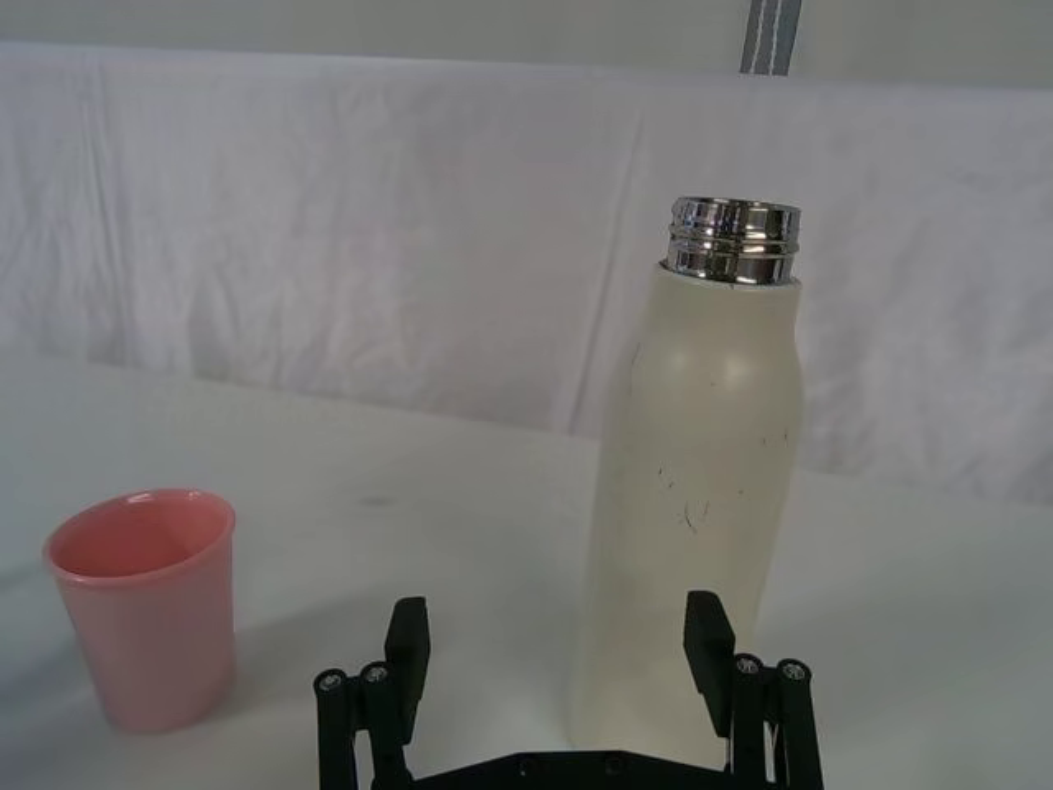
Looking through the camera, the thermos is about 205 millimeters away.
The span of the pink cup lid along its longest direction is 99 millimeters.
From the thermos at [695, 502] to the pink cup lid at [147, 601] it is 202 millimeters.
